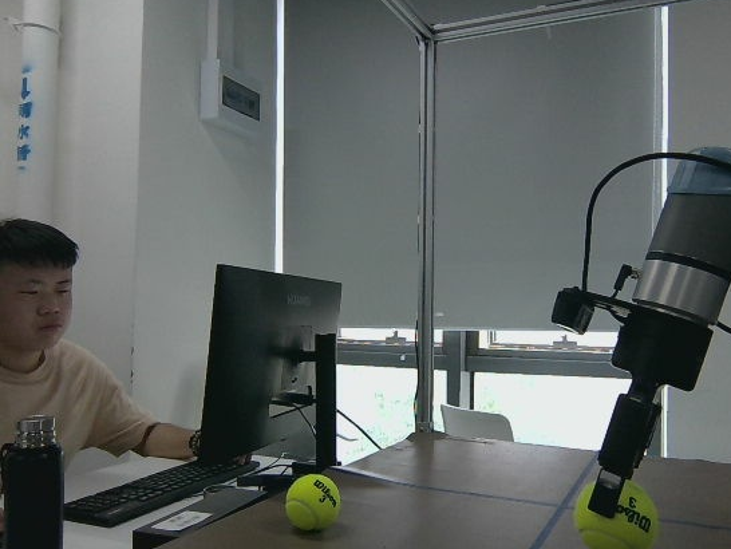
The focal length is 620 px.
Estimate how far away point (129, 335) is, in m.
2.145
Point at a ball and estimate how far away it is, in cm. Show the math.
Pixel: (620, 537)
Endpoints: (575, 520), (658, 520)
Span in pixels = 658 - 575 = 83 px
Real span ≈ 7.3 cm
Depth = focal length * real span / span in pixels = 620 * 7.3 / 83 = 54.5 cm
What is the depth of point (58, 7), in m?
2.229
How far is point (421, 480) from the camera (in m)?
1.013
